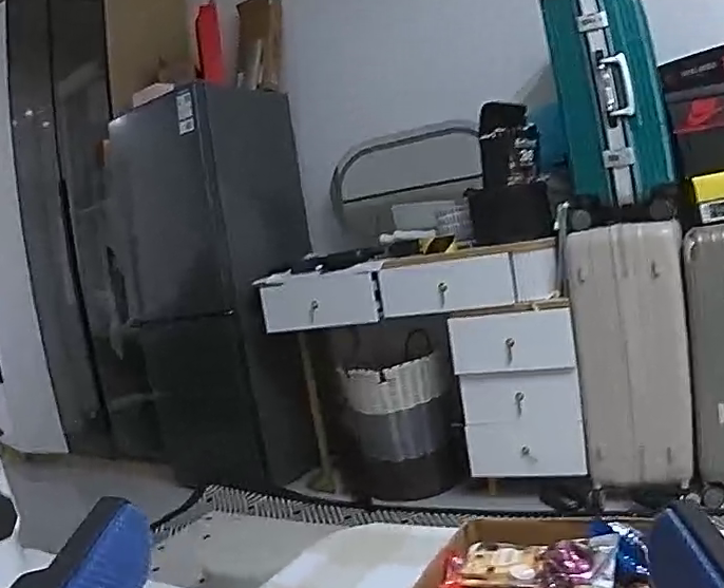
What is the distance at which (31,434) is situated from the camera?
319.2 centimetres

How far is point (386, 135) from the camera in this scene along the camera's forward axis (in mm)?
2431

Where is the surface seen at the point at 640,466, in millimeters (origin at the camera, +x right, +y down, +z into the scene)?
(786, 482, 1677)

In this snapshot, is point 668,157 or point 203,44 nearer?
point 668,157

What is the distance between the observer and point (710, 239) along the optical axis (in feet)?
4.902

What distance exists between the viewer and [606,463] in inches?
68.08

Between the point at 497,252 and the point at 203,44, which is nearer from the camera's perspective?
the point at 497,252

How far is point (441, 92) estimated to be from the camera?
2.319 m

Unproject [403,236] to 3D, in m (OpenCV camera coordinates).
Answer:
(0.132, -0.182, 2.072)

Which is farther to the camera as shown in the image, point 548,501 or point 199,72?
point 199,72

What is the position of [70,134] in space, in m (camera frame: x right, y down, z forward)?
(-1.329, -0.734, 2.688)

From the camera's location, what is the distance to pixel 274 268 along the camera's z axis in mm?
2431

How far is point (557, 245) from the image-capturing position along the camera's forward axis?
5.690ft

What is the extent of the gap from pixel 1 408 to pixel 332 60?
8.582 feet

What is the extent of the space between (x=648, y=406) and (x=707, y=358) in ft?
0.716

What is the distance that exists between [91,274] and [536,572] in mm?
2655

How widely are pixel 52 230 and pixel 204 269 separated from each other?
1.076 m

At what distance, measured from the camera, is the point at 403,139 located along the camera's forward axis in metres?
2.346

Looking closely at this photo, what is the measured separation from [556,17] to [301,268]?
3.778 feet

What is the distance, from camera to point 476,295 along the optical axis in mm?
1854

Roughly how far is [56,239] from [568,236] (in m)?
2.309
